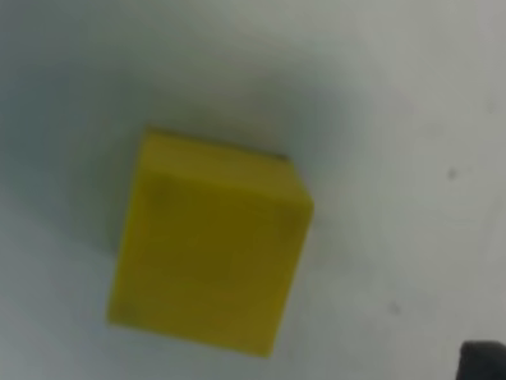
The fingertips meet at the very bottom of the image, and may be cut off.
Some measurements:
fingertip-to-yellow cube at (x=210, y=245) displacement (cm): right: 1, up: 1, forward: 3
